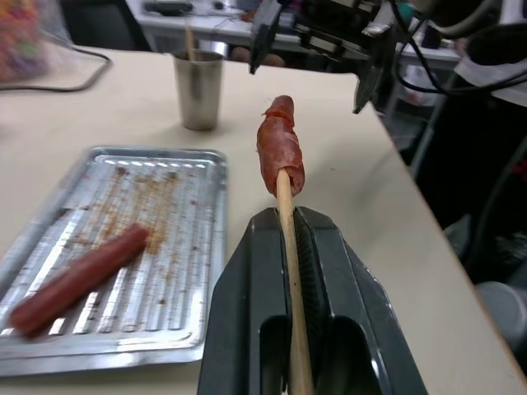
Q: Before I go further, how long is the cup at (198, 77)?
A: Somewhere around 3.9 inches.
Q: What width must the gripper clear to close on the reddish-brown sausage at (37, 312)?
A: It measures about 0.8 inches.
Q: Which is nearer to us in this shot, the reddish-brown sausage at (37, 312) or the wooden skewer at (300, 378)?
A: Going with the wooden skewer.
